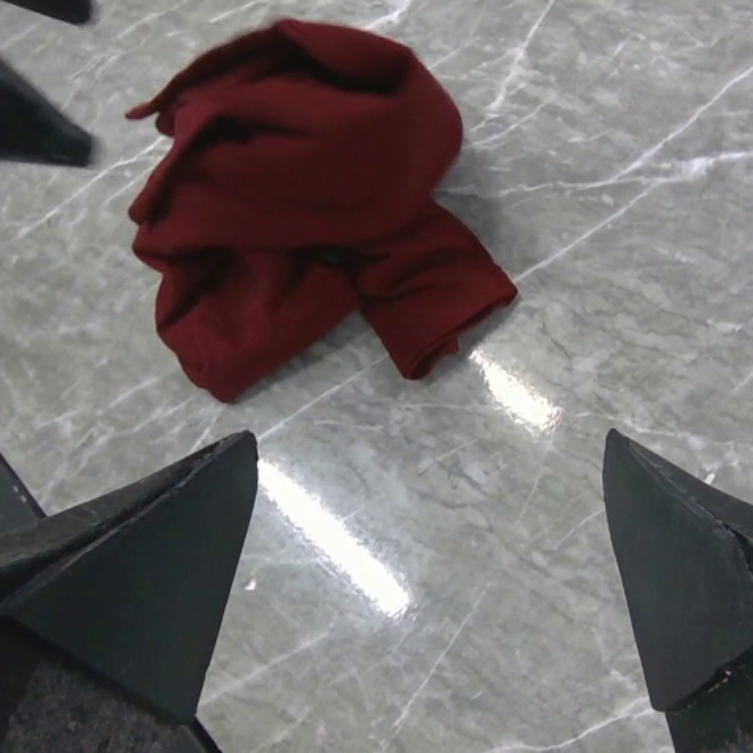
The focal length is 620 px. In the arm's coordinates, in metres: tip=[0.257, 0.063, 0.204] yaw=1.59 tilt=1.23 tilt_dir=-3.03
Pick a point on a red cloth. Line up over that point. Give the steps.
Red cloth: at (287, 215)
Going straight down, the gripper lands at: (538, 526)
Error right in the picture: about -0.124 m
Error up in the picture: about 0.167 m
Picture right, in the arm's axes = (cos(yaw), sin(yaw)) = (cos(1.59), sin(1.59)) = (-0.019, 1.000)
Picture up, in the arm's axes = (-sin(yaw), cos(yaw)) = (-1.000, -0.019)
Move = error right * picture right + error up * picture up = -0.124 * (-0.019, 1.000) + 0.167 * (-1.000, -0.019) = (-0.165, -0.127) m
New position = tip + move = (0.257, 0.063) + (-0.165, -0.127) = (0.092, -0.064) m
Distance to move = sqrt((-0.165)^2 + (-0.127)^2) = 0.208 m
Lined up before moving (within 0.02 m)? 0.208 >= 0.02, so no
